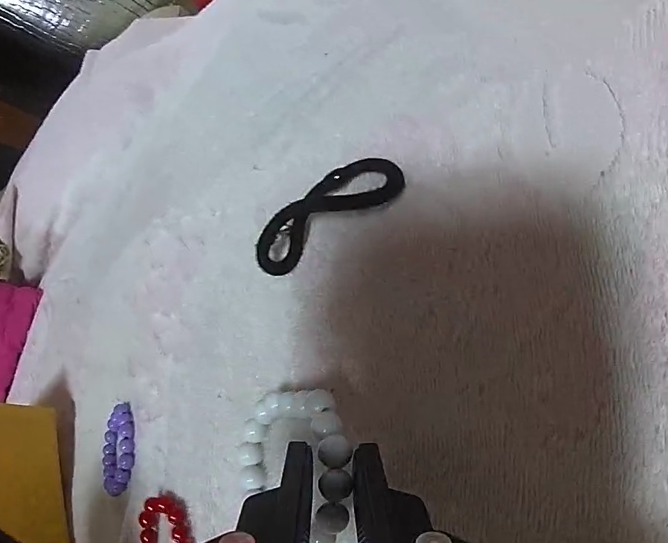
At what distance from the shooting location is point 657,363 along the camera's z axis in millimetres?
92

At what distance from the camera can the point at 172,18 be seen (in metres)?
0.532

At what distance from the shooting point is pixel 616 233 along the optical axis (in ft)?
0.365

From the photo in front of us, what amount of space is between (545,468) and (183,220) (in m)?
0.238

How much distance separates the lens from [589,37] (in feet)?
0.447

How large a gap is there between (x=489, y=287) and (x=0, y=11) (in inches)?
44.07

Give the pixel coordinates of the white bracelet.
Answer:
(286, 428)

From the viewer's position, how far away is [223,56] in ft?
1.144

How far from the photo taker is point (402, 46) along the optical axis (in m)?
0.197

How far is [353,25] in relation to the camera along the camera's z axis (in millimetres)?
232

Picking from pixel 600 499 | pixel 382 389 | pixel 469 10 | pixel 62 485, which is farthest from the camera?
pixel 62 485

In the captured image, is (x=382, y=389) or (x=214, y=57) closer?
(x=382, y=389)

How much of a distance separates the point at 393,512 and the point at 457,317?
0.067 m

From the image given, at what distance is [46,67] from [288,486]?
111.8 cm

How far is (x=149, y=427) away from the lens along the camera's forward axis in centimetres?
22.2

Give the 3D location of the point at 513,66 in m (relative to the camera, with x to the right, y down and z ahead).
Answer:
(0.068, -0.080, 0.154)

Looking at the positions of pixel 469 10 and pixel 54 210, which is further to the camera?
pixel 54 210

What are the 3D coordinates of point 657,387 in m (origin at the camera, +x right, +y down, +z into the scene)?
(0.081, 0.026, 0.090)
